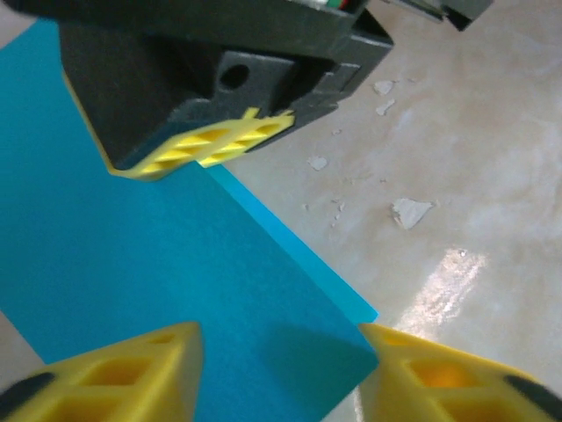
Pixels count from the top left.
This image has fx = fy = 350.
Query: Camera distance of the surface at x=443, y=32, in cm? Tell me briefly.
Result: The distance between the lens and the surface at x=443, y=32 is 16.2 cm.
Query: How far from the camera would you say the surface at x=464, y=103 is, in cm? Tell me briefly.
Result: The depth of the surface at x=464, y=103 is 15.5 cm.
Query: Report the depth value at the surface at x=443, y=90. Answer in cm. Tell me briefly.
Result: The surface at x=443, y=90 sits 15.6 cm from the camera.
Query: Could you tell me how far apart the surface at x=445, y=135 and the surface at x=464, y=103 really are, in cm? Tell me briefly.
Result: The straight-line distance between the surface at x=445, y=135 and the surface at x=464, y=103 is 1.9 cm.
